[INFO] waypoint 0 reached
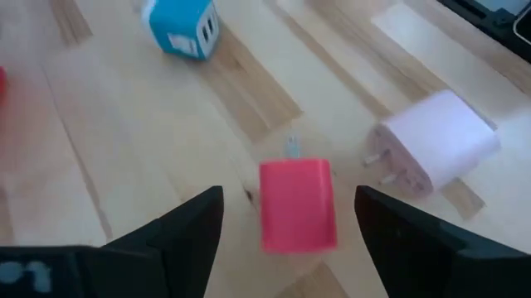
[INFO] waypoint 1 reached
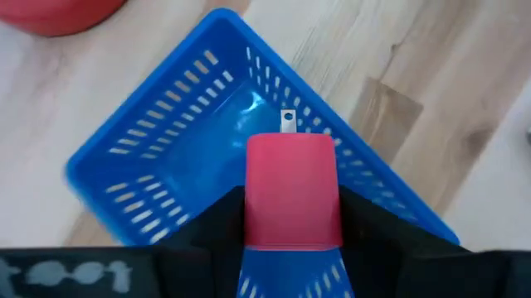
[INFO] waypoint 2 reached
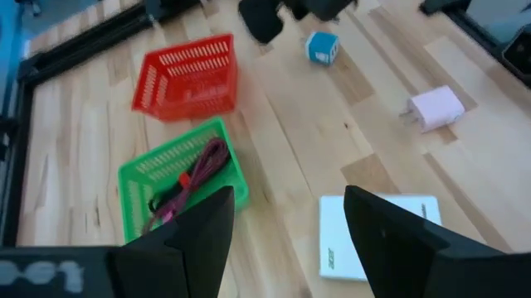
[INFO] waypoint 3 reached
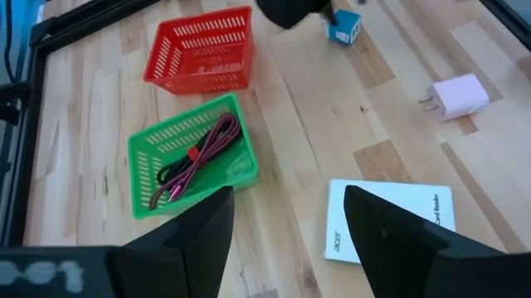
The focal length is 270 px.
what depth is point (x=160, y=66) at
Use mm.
409 millimeters
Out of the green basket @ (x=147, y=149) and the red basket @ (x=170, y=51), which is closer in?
The green basket
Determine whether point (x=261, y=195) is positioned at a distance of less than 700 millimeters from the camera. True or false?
True
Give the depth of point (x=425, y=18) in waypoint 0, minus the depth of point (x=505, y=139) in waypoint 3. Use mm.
-86 millimeters
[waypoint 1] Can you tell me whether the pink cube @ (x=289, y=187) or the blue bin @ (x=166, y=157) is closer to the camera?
The pink cube
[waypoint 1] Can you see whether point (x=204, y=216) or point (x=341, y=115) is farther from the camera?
Point (x=341, y=115)
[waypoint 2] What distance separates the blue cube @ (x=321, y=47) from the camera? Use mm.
374 millimeters
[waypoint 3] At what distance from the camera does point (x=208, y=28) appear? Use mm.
420 millimeters
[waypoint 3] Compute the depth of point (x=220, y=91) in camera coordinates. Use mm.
405 millimeters
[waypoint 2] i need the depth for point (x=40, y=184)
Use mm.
452 millimeters
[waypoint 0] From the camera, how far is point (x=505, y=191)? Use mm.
141 millimeters
